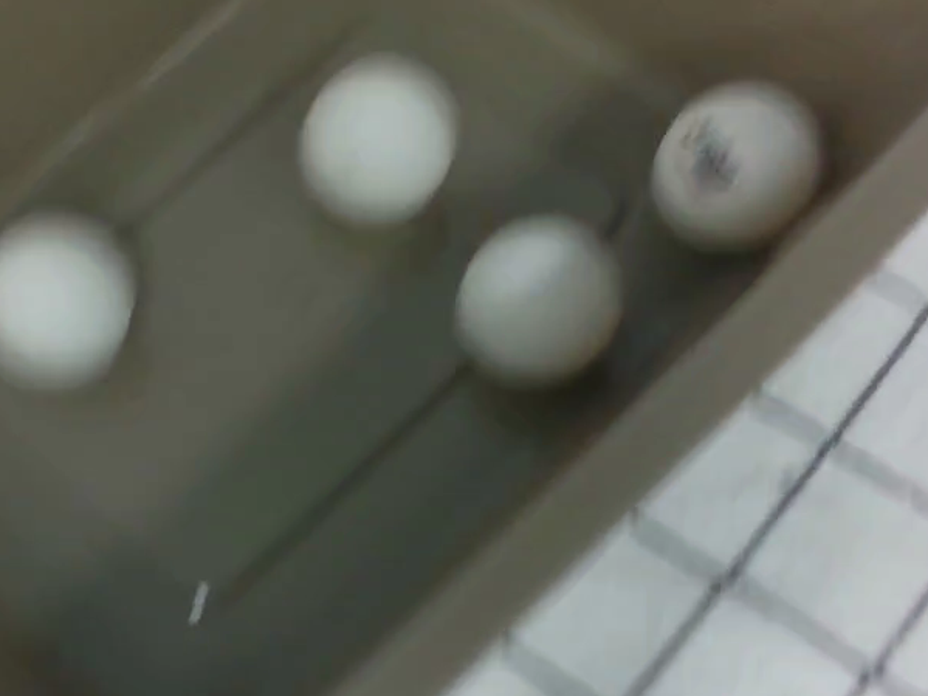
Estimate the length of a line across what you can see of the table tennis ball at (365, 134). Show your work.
Actual size ≈ 3.9 cm
Opposite edges: (310, 107), (446, 175)
Size in pixels = √((446 − 310)² + (175 − 107)²) = 152 px
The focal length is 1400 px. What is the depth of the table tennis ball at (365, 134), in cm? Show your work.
Distance = focal length × actual size ÷ size in pixels = 1400 × 3.9 ÷ 152 = 35.9 cm
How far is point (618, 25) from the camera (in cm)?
36.4
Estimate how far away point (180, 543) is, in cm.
35.3
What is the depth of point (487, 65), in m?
0.399
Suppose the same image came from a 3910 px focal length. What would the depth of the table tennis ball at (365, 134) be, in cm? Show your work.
Distance = focal length × actual size ÷ size in pixels = 3910 × 3.9 ÷ 152 = 100.3 cm
